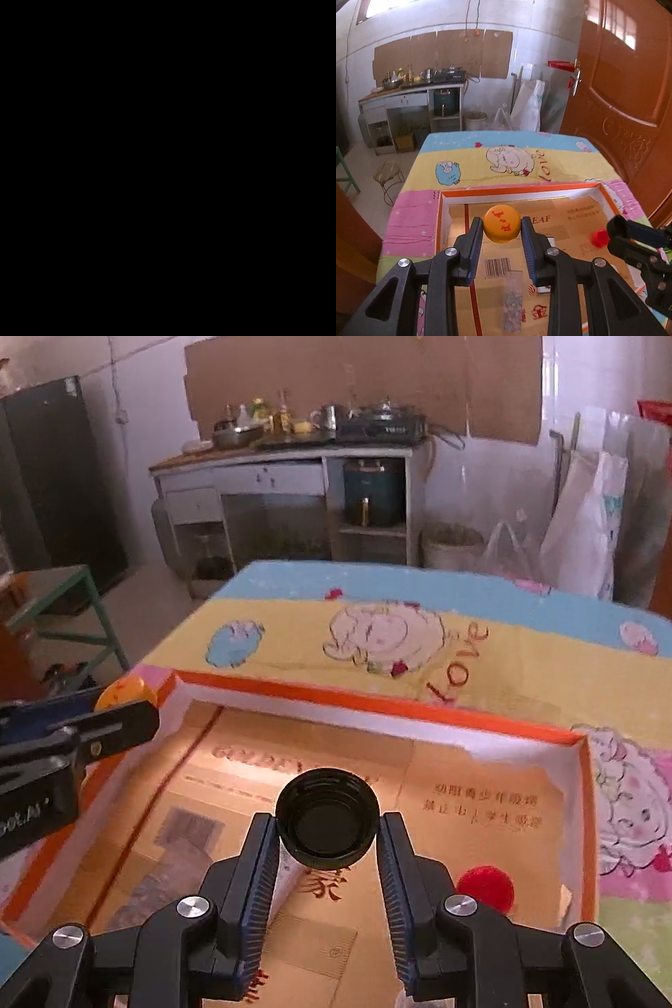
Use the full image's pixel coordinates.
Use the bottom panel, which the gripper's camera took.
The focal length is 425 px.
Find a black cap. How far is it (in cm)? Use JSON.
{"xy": [328, 824], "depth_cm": 12.1}
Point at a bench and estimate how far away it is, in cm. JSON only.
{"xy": [545, 651], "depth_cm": 33.8}
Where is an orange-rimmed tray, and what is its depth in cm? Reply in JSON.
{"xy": [373, 705], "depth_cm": 26.8}
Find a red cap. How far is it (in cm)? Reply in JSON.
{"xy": [485, 887], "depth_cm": 18.5}
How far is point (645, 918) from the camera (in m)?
0.168
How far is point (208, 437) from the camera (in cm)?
188.8
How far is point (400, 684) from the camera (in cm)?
32.0
